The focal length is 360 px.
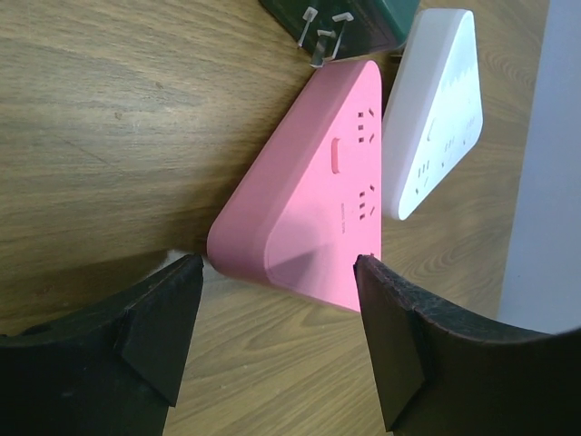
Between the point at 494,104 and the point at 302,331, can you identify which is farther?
the point at 494,104

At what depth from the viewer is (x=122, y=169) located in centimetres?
13.7

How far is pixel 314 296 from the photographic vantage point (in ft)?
0.538

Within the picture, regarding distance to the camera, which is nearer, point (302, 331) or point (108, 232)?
point (108, 232)

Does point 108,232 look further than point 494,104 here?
No

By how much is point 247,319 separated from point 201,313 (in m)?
0.030

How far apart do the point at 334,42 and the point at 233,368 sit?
177mm

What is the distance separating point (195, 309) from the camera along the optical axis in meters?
0.145

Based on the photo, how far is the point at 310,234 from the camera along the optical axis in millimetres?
153

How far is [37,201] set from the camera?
0.119m

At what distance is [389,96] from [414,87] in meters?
0.017

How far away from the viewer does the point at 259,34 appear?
170 millimetres

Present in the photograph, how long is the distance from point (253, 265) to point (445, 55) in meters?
0.176

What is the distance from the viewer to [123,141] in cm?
13.5

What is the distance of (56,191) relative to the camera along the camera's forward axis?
0.123 metres

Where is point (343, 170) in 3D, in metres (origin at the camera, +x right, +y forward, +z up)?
(0.024, 0.170, 0.025)

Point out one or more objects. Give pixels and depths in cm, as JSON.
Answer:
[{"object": "pink block", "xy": [313, 209], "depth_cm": 15.3}, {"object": "grey wall", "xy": [545, 182], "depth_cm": 56.0}]

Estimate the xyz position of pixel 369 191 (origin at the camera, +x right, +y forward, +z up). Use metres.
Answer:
(0.043, 0.200, 0.018)
